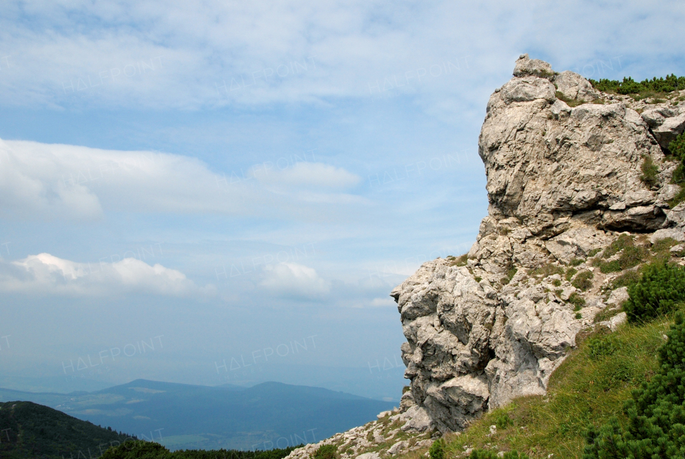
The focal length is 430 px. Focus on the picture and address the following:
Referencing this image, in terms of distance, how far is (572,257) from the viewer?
1921 cm

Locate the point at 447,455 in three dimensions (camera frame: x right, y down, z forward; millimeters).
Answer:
(2935, 6299, 11763)

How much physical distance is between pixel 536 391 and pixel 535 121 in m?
13.8

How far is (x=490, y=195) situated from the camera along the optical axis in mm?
23261

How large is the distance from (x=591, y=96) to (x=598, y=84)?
2.89m

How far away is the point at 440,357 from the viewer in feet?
70.6

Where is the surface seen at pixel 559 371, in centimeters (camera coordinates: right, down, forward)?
(708, 460, 1352)

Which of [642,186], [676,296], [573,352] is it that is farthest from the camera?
[642,186]

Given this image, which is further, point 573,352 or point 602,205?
point 602,205

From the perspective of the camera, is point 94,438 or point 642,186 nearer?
point 642,186

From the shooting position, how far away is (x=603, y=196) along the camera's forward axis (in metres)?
19.8

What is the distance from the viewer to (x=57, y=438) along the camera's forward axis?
7170cm

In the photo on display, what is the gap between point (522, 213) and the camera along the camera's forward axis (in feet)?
70.9

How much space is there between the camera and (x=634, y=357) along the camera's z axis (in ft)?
33.6

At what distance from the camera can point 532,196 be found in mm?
21337

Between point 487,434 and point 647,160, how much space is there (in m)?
16.0

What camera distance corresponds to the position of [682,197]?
17.8 m

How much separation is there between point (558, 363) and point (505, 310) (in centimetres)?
464

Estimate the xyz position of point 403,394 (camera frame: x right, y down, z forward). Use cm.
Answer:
(496, 1335, 3421)

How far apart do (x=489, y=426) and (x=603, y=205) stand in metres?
13.2

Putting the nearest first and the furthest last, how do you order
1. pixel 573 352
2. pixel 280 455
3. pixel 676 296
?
pixel 676 296 → pixel 573 352 → pixel 280 455

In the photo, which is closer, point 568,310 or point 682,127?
point 568,310

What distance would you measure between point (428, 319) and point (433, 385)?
351 cm
